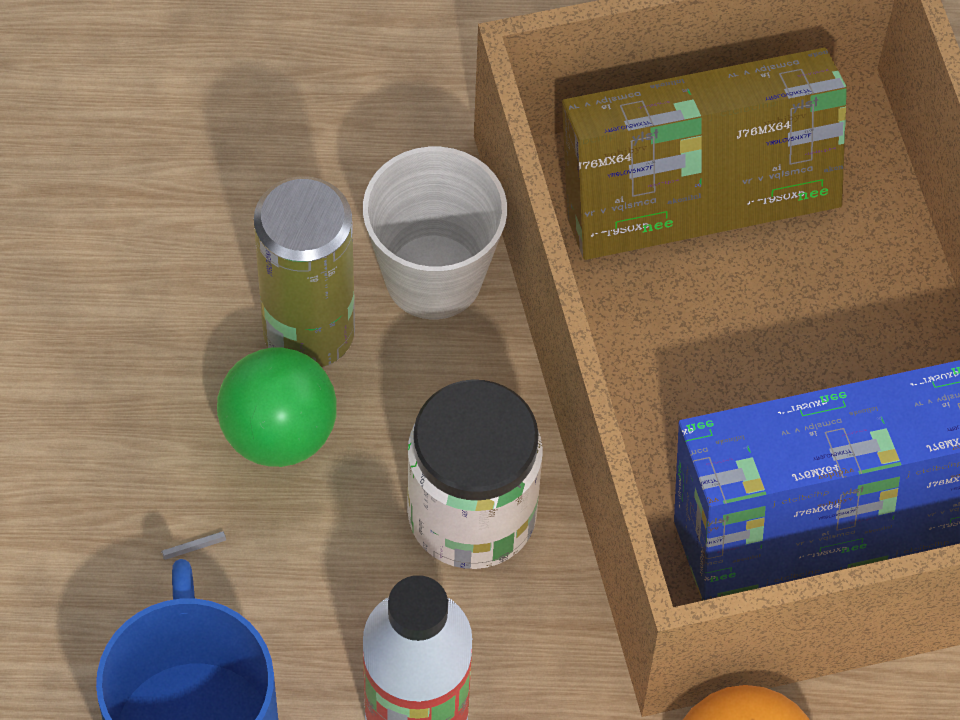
What depth does the camera see the box located at (x=704, y=152) at, in metres? Digits only.
Answer: 1.77
Depth reading at the can located at (x=306, y=268), in metres? Digits only.
Answer: 1.67
What's the depth to the spot at pixel (x=538, y=67), in metres? Digits only.
Answer: 1.79
Depth estimate for the spot at pixel (x=922, y=588), please. [metres] Digits only.
Answer: 1.62
